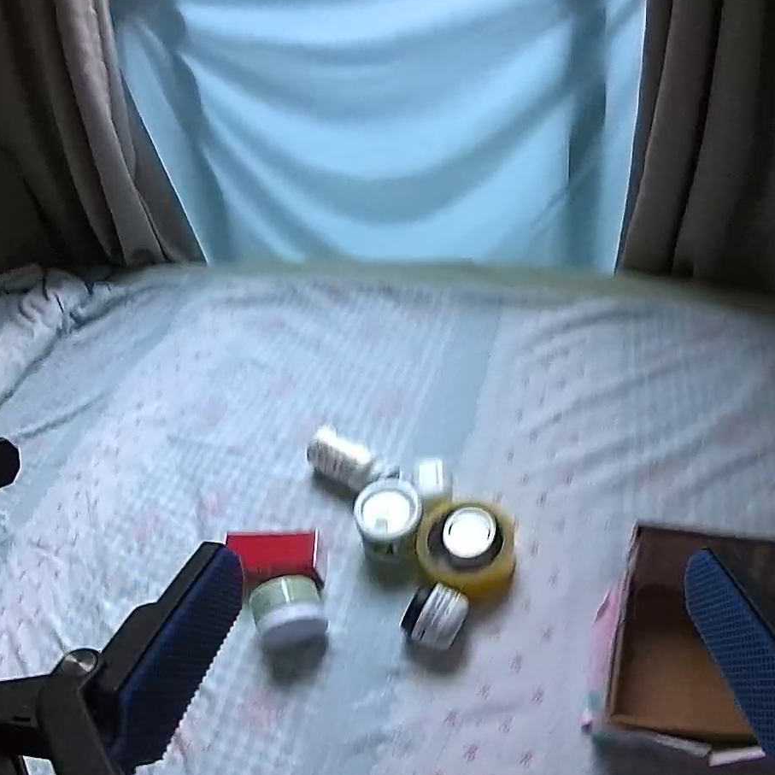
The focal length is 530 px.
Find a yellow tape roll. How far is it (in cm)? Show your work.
Pixel: (467, 558)
Endpoints: (416, 549), (513, 549)
Size in the image = 513 - 416 = 97 px
Real size ≈ 9.4 cm
Distance = focal length × real size / size in the image = 530 × 9.4 / 97 = 51.4 cm
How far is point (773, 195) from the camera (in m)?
0.719
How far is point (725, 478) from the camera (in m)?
0.543
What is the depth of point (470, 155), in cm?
99.9
